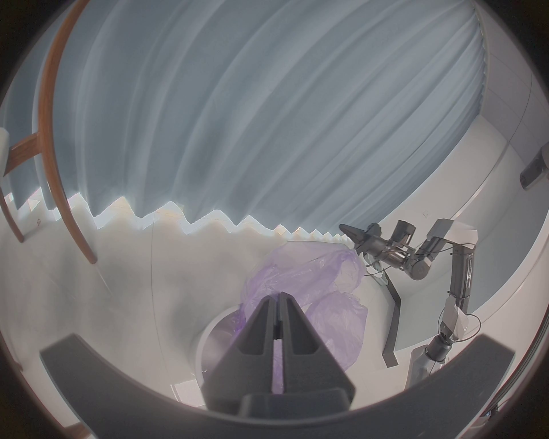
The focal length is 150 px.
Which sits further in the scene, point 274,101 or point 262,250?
point 262,250

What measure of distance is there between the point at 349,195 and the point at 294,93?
687mm

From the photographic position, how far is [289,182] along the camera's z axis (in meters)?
0.634

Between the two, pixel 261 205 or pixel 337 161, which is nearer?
pixel 337 161

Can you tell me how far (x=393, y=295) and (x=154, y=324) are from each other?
233.9cm

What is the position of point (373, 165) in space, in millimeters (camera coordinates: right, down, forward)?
(569, -316, 720)

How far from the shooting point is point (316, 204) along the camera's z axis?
78.6 centimetres

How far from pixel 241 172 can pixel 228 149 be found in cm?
17.3

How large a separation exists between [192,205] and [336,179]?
65.7 centimetres

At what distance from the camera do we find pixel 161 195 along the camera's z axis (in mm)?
409

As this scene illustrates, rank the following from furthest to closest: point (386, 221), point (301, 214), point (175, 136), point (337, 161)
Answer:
point (386, 221) > point (301, 214) > point (337, 161) > point (175, 136)

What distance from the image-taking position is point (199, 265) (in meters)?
0.470

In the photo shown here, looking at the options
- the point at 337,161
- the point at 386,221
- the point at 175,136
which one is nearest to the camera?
the point at 175,136

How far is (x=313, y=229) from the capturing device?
102.2 cm

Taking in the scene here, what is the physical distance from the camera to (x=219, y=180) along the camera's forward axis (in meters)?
0.432

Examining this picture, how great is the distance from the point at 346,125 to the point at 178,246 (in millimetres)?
766

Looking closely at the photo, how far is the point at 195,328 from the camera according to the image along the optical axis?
33.4 centimetres

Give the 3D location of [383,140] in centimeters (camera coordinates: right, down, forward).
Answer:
(52.0, -37.9, 55.0)

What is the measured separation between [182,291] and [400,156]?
4.210 feet

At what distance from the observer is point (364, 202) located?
3.244ft

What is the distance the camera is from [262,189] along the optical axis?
0.538m

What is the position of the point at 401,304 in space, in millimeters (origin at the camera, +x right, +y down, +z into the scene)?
(1579, 1057, 1328)

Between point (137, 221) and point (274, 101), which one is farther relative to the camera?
point (137, 221)
